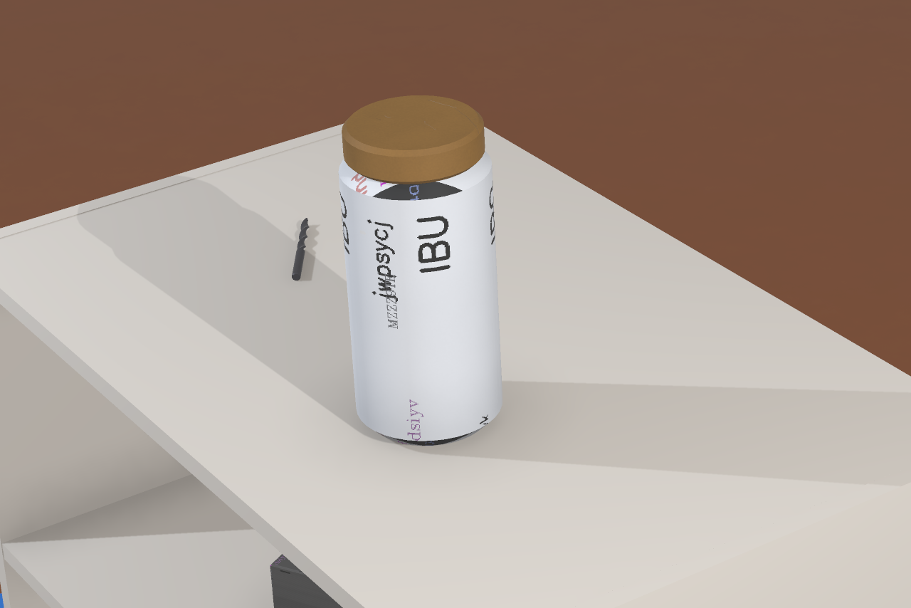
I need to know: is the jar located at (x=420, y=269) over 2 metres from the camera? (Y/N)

N.

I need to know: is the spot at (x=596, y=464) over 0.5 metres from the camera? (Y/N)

Y.

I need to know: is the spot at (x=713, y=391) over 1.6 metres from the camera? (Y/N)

N.

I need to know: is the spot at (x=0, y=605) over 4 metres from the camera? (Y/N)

N.

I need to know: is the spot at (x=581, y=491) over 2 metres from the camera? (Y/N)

N.

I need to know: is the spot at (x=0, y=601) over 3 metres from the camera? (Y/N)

N.

